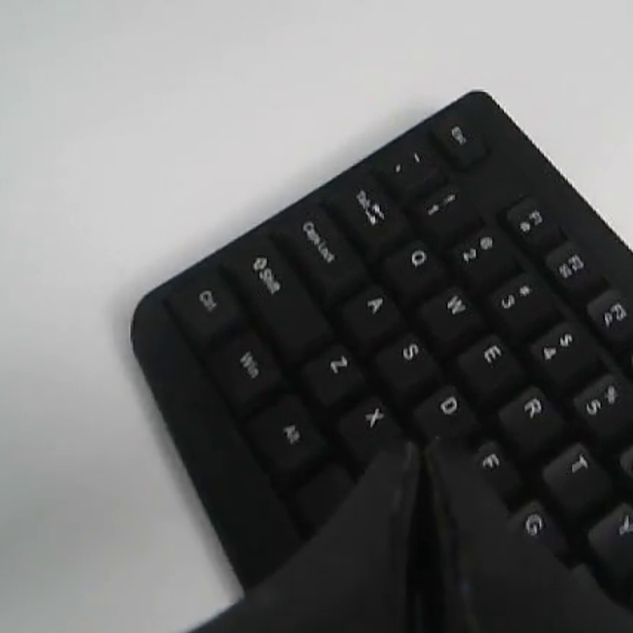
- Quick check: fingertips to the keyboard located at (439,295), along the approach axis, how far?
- 0.105 m.
